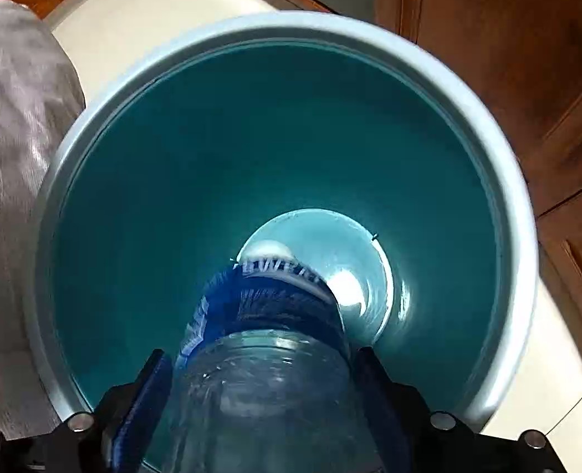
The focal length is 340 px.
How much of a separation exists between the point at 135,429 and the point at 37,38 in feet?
1.546

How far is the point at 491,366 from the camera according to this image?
0.318 feet

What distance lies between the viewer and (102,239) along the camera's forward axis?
16.9 centimetres

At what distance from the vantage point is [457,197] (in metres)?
0.140

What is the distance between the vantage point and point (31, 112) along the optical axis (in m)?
0.216

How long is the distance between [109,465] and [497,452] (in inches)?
3.71

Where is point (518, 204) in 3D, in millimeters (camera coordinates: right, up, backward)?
(84, 14, -106)

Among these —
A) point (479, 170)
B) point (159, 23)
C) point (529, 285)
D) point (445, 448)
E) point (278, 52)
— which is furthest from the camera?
point (159, 23)

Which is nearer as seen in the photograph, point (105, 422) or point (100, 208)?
point (105, 422)

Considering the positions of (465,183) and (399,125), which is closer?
(465,183)

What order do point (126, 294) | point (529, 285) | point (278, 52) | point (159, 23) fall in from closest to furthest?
point (529, 285), point (278, 52), point (126, 294), point (159, 23)

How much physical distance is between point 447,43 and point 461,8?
70 mm

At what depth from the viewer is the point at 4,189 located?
0.491 ft

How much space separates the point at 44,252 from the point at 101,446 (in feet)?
0.410

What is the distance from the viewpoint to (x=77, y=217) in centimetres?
15.8

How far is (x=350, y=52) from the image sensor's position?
141 mm

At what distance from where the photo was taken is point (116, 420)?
0.217 ft

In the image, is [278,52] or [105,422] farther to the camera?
[278,52]

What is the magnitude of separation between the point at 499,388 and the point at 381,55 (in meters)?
0.141

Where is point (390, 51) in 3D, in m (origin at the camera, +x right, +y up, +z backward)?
(0.044, 0.081, -0.130)

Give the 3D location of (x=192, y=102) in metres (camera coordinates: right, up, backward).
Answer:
(-0.051, 0.073, -0.168)

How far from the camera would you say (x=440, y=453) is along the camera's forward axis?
60 millimetres
